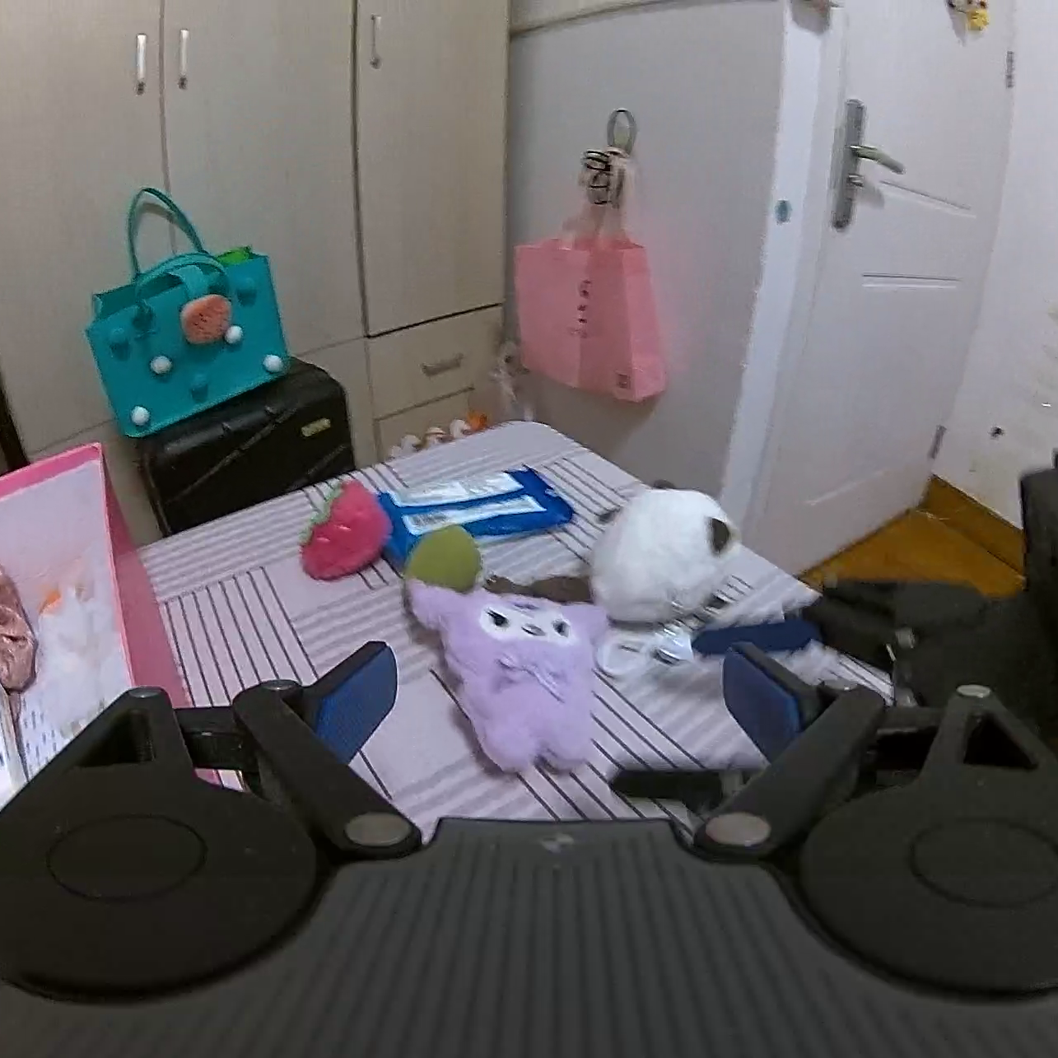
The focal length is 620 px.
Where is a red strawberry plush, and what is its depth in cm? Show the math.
Location: (341, 540)
Edges: (318, 580), (375, 494)
Size in the image = sqrt((375 - 318)^2 + (580 - 494)^2) = 103 px
Real size: about 6.5 cm
Distance = focal length * real size / size in the image = 620 * 6.5 / 103 = 39.1 cm
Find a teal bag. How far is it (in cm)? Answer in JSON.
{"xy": [188, 354], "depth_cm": 76.5}
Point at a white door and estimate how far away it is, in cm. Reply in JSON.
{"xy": [876, 329], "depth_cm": 105.3}
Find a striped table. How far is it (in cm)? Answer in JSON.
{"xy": [260, 599], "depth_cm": 34.7}
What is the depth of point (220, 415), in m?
0.827
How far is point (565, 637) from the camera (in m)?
0.298
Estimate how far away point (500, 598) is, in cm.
31.1
